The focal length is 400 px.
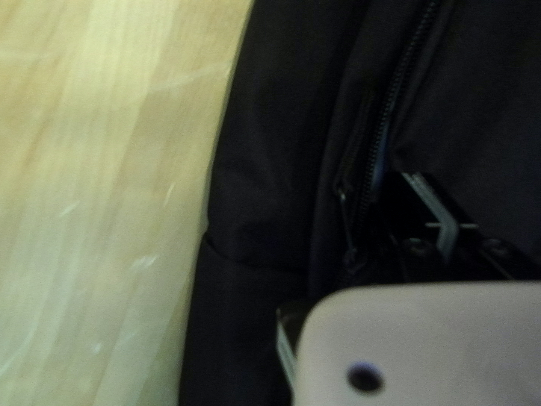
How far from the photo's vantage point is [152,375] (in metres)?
0.211

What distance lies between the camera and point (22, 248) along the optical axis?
0.441 feet

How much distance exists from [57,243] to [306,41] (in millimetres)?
130

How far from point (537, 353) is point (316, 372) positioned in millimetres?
37

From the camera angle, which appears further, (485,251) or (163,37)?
(163,37)

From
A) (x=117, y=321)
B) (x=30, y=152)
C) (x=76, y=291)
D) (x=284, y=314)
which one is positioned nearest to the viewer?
(x=284, y=314)

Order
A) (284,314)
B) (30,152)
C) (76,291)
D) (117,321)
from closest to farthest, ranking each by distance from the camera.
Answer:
1. (284,314)
2. (30,152)
3. (76,291)
4. (117,321)

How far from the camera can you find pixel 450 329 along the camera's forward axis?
73mm

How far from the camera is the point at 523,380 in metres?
0.065

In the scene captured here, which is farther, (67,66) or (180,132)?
(180,132)

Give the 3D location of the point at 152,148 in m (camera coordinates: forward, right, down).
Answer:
(0.156, -0.047, -0.022)

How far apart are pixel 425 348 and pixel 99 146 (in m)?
0.122

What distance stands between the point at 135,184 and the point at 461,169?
0.511 feet

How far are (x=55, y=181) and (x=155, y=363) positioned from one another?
0.120 meters

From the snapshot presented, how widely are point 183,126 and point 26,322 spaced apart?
0.097 meters

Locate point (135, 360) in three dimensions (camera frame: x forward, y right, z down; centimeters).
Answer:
(19.6, -6.8, 7.9)

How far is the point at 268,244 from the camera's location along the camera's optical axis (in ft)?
0.612

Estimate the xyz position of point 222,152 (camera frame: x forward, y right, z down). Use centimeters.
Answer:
(17.7, -2.2, -2.3)

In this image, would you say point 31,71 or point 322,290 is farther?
point 322,290

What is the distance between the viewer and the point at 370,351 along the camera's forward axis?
0.229 feet

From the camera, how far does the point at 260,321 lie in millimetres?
195

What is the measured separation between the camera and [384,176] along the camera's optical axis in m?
0.160

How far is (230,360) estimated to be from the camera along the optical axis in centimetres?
19.8
